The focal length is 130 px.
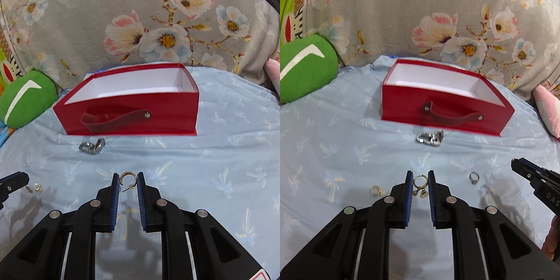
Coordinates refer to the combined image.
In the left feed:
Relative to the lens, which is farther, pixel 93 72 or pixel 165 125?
pixel 93 72

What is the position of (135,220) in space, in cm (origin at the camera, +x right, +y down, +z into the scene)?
(-0.4, 10.5, 15.1)

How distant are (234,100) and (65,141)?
20.37 inches

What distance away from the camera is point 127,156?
237mm

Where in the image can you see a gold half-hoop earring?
[127, 179]

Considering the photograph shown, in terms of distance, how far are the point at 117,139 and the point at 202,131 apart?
18.3 cm

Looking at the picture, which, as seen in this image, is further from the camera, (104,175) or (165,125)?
(165,125)

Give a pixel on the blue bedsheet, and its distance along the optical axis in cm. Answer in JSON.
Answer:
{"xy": [225, 163], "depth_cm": 19.2}

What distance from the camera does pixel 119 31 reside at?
0.393 m

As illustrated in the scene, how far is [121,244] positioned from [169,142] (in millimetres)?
192

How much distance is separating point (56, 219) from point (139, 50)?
0.593 m

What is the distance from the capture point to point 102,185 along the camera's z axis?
0.199m

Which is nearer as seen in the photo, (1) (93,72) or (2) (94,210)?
(2) (94,210)

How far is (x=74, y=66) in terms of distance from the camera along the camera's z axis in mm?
507

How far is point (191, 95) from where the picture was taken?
20.5cm

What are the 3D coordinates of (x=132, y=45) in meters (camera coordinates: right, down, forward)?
(-0.021, -0.390, 0.448)

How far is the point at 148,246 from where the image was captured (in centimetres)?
12.2

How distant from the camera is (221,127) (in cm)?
26.2

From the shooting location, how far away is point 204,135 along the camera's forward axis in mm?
250
